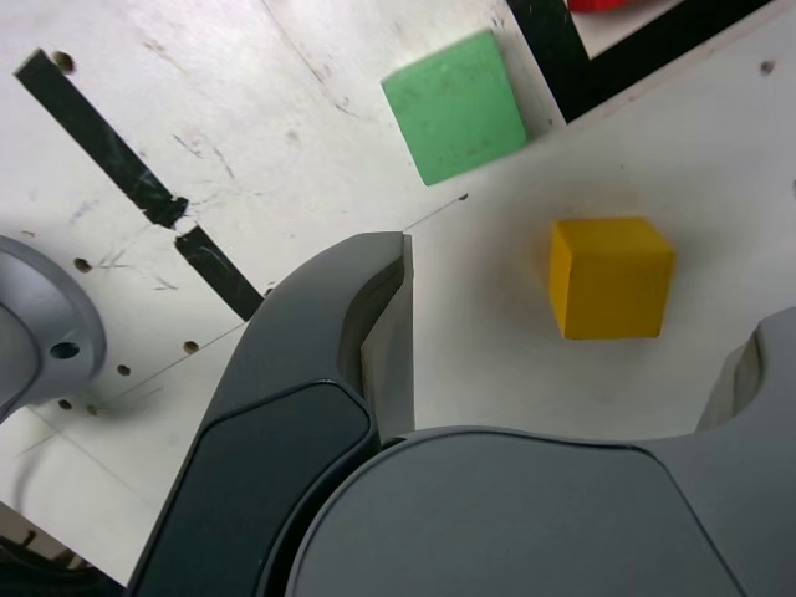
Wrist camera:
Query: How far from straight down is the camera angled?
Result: 30°
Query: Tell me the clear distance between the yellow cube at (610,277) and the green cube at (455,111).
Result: 46 mm
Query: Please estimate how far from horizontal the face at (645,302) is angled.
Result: 0°
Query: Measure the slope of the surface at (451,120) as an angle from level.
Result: 2°
